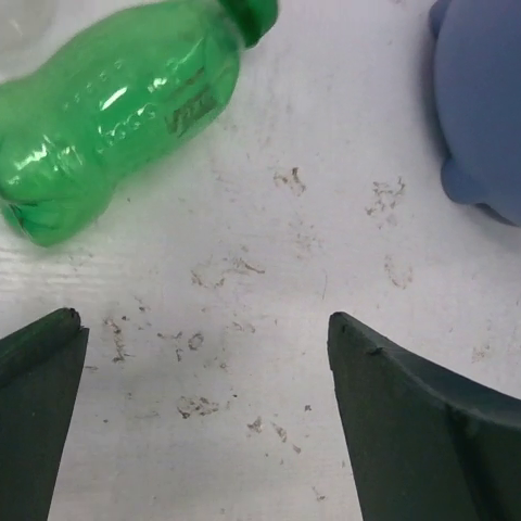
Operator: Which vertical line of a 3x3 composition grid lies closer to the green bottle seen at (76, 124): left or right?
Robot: Left.
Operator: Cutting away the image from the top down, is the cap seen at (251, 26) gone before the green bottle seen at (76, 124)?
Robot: Yes.
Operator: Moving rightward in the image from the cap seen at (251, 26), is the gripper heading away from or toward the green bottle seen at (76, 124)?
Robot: Away from.
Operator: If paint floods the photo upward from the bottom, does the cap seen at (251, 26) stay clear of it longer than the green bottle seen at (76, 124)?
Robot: Yes.
